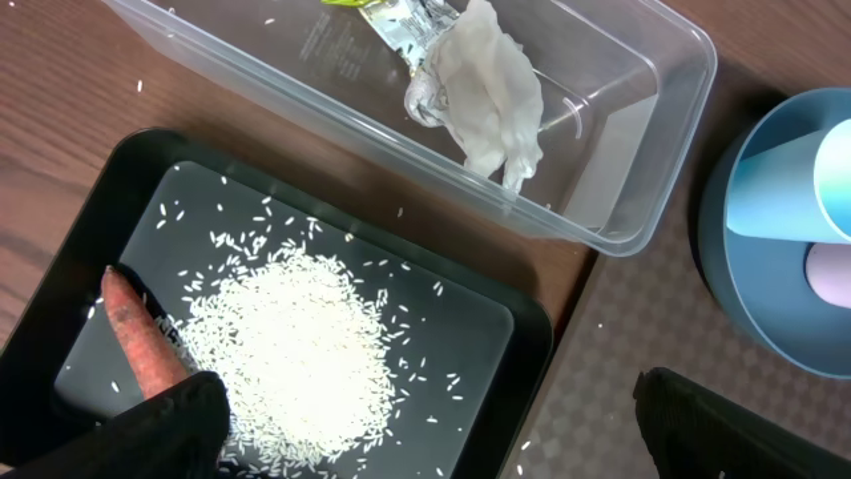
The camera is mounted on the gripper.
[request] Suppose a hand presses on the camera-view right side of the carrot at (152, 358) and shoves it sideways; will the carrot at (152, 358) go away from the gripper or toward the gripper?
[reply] away from the gripper
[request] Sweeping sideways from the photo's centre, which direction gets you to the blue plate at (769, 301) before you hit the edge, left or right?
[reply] right
